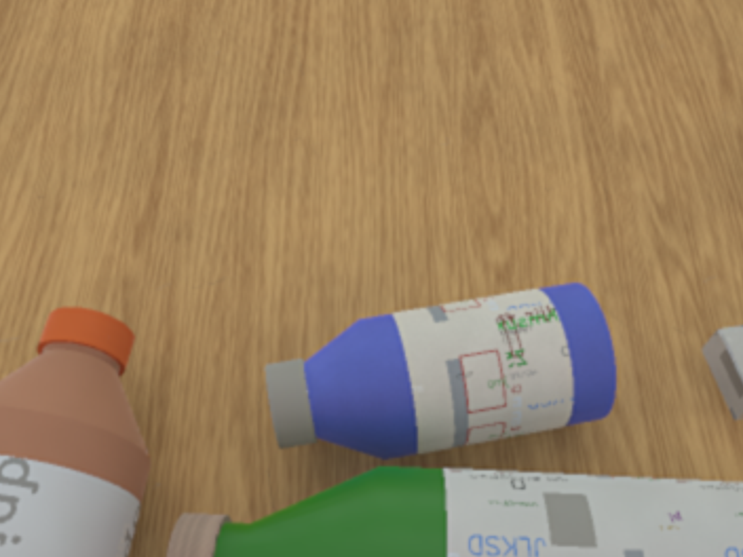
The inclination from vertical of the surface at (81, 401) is 43 deg.
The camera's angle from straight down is 34 deg.
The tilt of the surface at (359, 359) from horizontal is 28 deg.
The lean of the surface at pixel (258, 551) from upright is 63 deg.
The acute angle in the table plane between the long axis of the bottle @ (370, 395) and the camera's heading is 81 deg.
